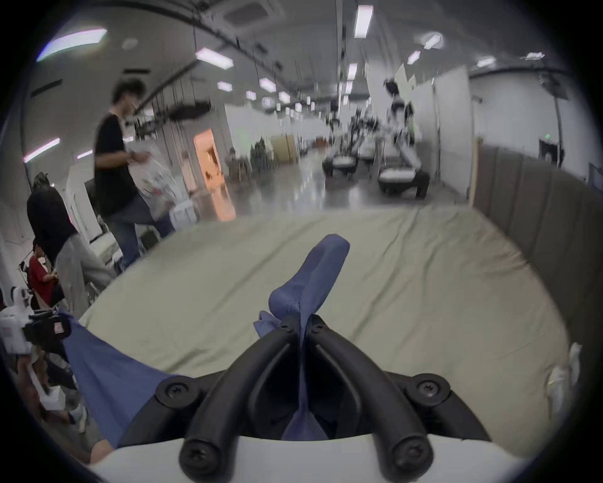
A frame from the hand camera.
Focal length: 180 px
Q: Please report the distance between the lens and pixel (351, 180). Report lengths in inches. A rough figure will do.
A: 130 in
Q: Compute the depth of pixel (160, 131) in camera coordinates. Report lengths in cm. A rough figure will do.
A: 508 cm
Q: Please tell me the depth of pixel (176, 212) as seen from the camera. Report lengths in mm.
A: 2087 mm
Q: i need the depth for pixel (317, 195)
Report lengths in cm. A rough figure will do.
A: 288 cm
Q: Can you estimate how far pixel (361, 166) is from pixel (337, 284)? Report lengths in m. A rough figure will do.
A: 4.70 m
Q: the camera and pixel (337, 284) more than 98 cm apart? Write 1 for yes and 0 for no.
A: 0
